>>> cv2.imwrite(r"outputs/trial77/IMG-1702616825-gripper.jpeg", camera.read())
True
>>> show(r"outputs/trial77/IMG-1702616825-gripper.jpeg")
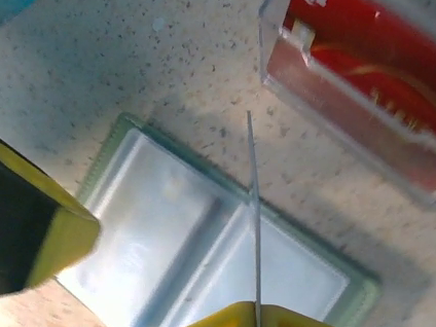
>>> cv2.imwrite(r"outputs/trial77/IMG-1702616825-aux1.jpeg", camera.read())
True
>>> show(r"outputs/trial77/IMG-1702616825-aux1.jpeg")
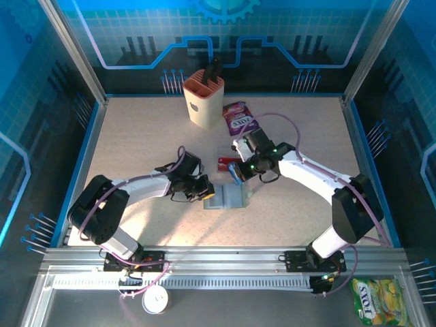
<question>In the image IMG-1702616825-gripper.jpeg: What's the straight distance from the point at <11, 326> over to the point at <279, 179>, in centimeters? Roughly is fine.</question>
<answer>19 cm</answer>
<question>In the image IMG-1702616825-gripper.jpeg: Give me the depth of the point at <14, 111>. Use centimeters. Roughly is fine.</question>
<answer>26 cm</answer>
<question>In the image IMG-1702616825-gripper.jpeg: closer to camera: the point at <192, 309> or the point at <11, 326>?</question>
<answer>the point at <192, 309></answer>
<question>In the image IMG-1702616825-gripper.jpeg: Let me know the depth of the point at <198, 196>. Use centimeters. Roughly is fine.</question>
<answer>20 cm</answer>
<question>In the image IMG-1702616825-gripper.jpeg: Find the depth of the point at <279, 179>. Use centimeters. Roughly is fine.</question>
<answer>20 cm</answer>
